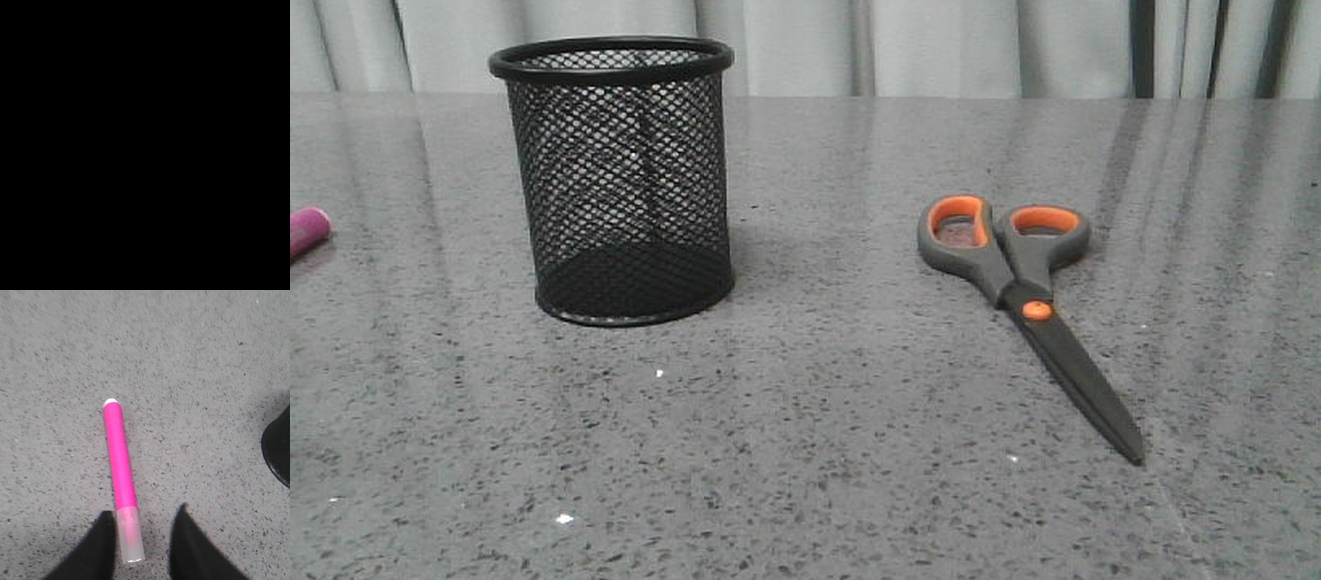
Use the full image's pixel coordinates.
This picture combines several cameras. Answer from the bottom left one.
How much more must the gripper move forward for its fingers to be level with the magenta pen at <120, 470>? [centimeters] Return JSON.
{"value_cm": 13.0}
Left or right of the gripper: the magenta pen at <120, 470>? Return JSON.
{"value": "left"}
